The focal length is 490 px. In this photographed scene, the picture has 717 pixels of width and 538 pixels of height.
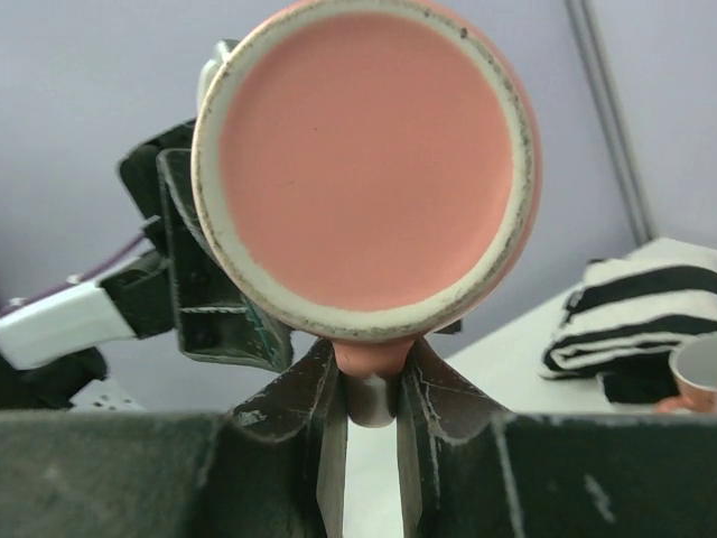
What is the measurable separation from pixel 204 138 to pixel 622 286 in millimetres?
718

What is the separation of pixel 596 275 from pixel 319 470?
2.505 feet

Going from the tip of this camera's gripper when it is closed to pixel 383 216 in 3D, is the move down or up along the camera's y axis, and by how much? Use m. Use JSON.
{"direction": "up", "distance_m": 0.026}

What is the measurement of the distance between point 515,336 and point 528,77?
42.9 centimetres

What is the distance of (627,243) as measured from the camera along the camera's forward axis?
2.972 feet

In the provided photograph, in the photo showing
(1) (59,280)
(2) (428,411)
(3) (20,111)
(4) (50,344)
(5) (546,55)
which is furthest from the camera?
(5) (546,55)

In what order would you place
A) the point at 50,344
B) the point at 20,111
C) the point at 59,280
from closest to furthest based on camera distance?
1. the point at 50,344
2. the point at 20,111
3. the point at 59,280

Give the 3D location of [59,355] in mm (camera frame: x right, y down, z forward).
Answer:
(-276, 80, 456)

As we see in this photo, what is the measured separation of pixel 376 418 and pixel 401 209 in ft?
0.187

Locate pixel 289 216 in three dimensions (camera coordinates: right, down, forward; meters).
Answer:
(-0.011, -0.009, 0.082)

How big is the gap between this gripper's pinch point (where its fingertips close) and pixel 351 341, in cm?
6.5

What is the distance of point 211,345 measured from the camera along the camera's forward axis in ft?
0.758

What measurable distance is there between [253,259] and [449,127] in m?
0.039

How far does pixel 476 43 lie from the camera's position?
0.076 meters

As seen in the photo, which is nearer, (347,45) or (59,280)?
(347,45)

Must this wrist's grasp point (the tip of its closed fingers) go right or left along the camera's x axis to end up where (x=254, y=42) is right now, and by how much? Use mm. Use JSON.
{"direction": "left", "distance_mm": 21}

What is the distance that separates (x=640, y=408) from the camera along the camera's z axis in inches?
21.41

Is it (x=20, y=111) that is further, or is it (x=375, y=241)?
(x=20, y=111)

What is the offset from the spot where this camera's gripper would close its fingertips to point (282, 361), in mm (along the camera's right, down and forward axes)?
(-33, 18, 39)

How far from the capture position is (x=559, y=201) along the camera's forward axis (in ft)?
2.813

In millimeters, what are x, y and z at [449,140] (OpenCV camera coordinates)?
(15, -21, 78)

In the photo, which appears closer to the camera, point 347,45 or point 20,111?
point 347,45

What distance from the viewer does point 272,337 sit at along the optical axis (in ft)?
0.625

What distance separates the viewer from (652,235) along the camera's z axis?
87.7 centimetres

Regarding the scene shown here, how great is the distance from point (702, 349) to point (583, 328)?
7.44 inches

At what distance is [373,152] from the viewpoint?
80 mm

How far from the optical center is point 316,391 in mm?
87
